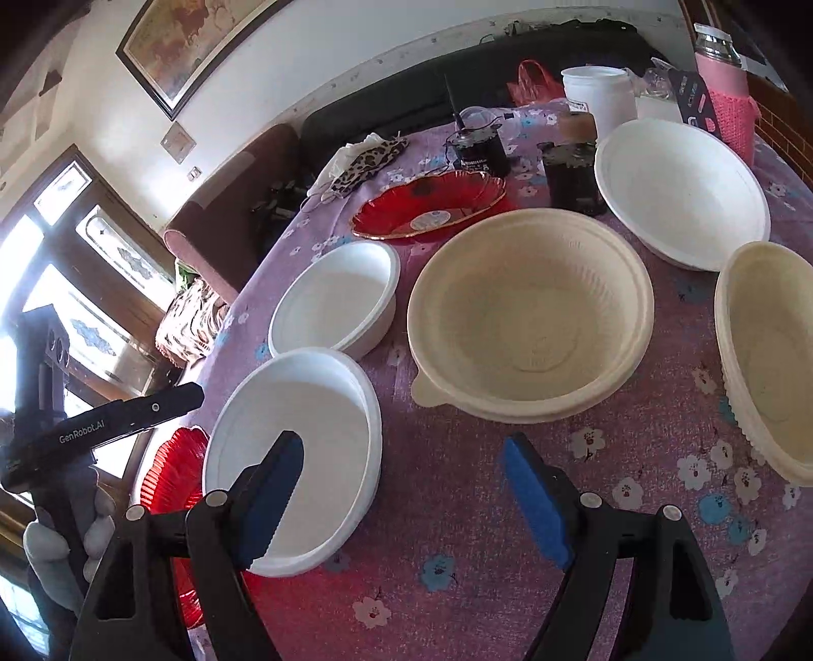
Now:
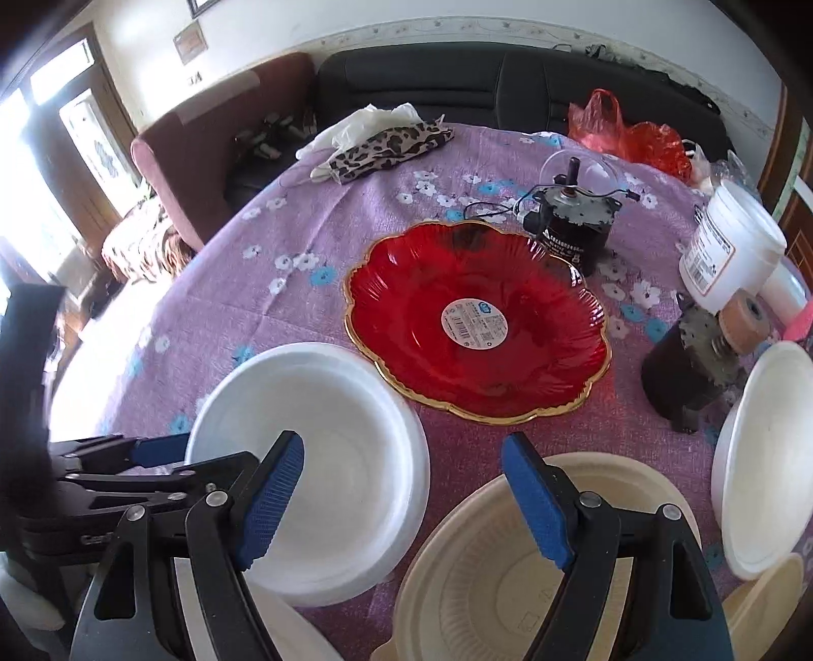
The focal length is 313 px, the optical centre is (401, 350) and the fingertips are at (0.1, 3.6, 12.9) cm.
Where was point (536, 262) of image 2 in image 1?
[463, 181]
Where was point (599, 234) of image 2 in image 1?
[490, 146]
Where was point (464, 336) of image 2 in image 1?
[424, 226]
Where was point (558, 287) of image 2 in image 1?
[479, 186]
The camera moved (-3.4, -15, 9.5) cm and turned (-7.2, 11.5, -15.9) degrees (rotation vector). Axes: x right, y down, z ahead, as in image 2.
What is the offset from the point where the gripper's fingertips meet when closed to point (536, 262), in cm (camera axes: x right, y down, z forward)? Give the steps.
In image 1: (463, 181)
Lens distortion: too large to triangulate
Depth ≈ 20.5 cm
Right of the camera ≈ 9.8 cm
Down from the camera ≈ -6.4 cm
From the fingertips = (right, down, depth) - fingertips = (9.8, -6.4, 20.5) - (0.1, 3.6, 12.9) = (9.7, -10.0, 7.6) cm
Between the fingers? no
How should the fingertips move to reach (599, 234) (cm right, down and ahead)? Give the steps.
In image 1: (490, 146)
Lens distortion: noticeable, but triangulation still works here
Without the rotation = (490, 146) rotated by (7.2, -11.5, 15.9) degrees = (489, 125)
Disparity in x = 489 - 599 = -110 px
Pixels from centre = 489 - 401 = 88 px
Depth = (focal length · move right - pixels from centre · move ahead) / disparity = (313 · (-3.4) - 88 · 9.5) / (-110) = (-1064.2 - 836) / (-110) = -1900.2 / (-110) = 17.3 cm
Right of the camera ≈ 13.7 cm
Down from the camera ≈ -8.0 cm
From the fingertips = (right, down, depth) - fingertips = (13.7, -8.0, 17.3) - (0.1, 3.6, 12.9) = (13.6, -11.6, 4.4) cm
Between the fingers? no
